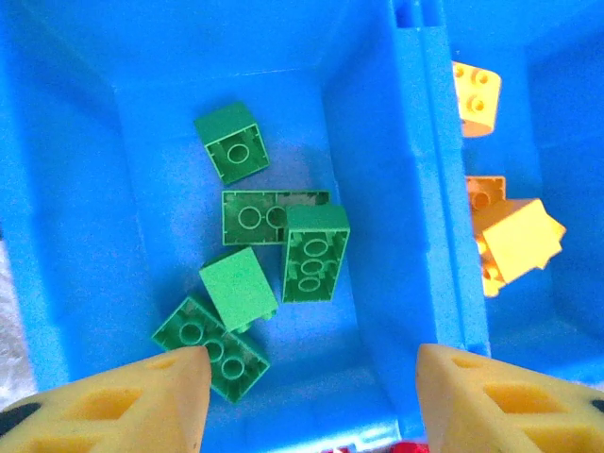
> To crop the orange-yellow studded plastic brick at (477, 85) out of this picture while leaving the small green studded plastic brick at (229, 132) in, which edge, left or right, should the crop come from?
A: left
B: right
B
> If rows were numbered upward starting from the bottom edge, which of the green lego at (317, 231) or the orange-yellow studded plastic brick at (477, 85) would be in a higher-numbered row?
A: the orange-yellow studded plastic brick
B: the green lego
A
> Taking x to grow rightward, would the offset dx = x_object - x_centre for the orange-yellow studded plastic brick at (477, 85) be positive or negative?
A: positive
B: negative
A
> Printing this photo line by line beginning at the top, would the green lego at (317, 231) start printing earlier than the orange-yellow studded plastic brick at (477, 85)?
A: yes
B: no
B
